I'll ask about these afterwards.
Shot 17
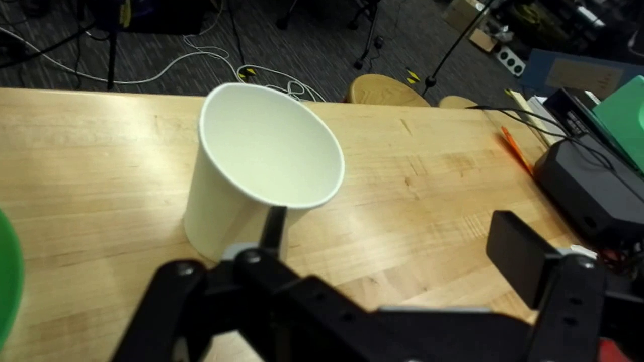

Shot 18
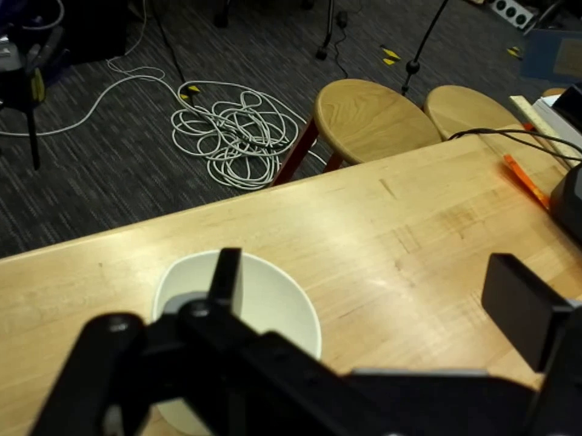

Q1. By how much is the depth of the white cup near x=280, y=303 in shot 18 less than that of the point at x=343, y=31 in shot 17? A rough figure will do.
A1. 2648 mm.

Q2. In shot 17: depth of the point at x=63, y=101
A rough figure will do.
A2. Around 249 mm.

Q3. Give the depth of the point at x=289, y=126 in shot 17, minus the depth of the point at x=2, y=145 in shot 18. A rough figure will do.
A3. -1289 mm.

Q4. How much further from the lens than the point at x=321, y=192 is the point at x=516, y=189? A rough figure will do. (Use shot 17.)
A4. Around 274 mm.

